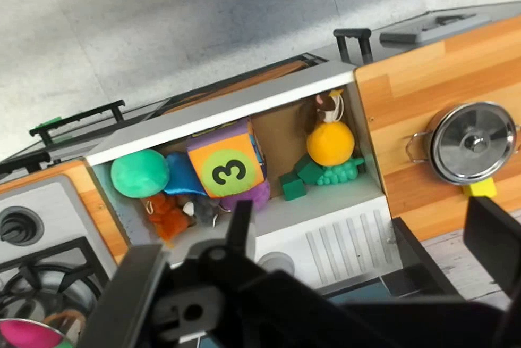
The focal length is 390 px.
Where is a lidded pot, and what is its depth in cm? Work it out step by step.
Pixel: (473, 143)
Opposite edges: (434, 171), (504, 109)
Span in pixels = √((504 − 434)² + (171 − 109)²) = 94 px
Actual span ≈ 9.7 cm
Depth = focal length × actual span / span in pixels = 390 × 9.7 / 94 = 40.2 cm
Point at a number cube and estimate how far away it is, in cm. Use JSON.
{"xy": [227, 165], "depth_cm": 46.3}
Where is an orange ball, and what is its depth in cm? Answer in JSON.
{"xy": [330, 145], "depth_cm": 48.7}
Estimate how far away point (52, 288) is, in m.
0.464
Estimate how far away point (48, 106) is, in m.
0.947
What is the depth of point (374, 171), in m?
0.492
